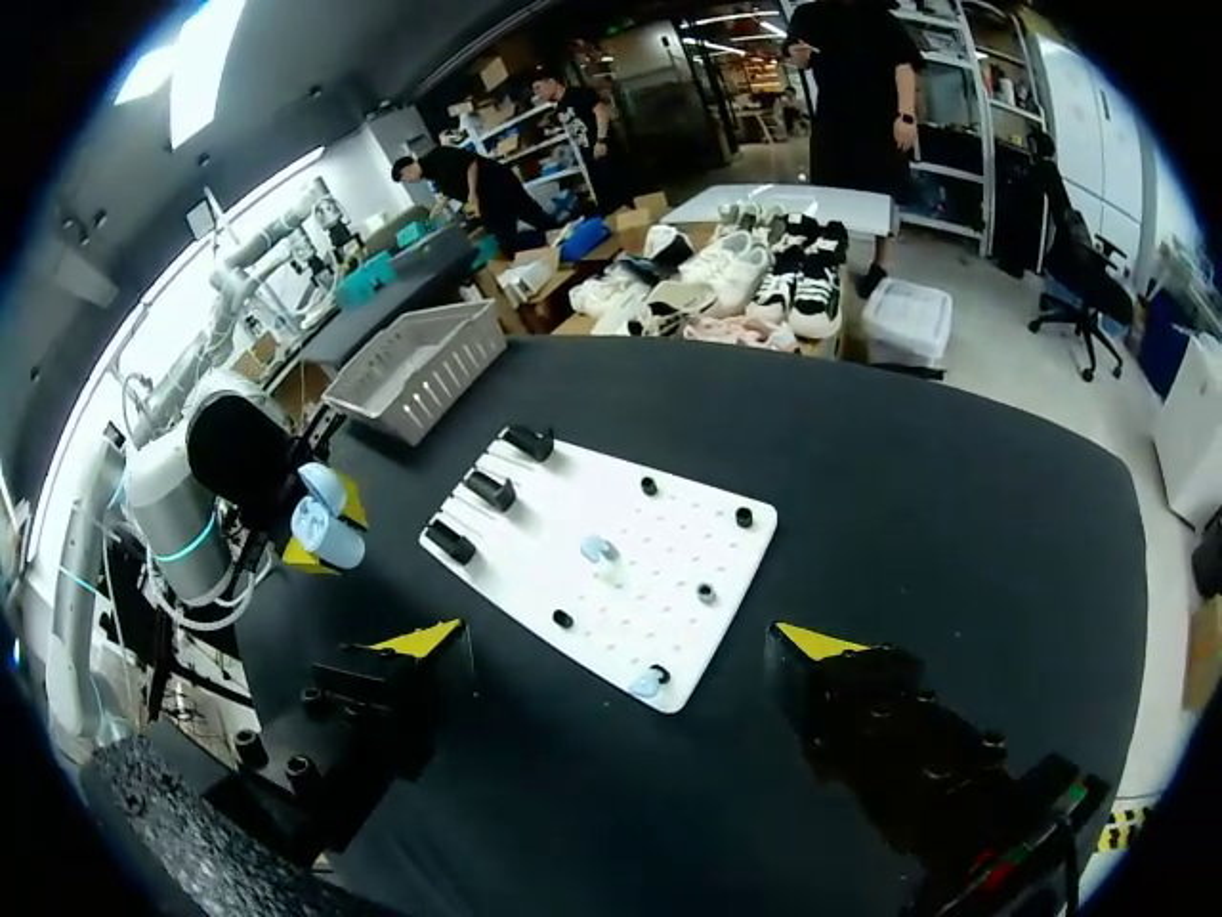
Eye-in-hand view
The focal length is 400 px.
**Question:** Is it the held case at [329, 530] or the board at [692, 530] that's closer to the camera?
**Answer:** The held case

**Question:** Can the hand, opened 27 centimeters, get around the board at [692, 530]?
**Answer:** Yes

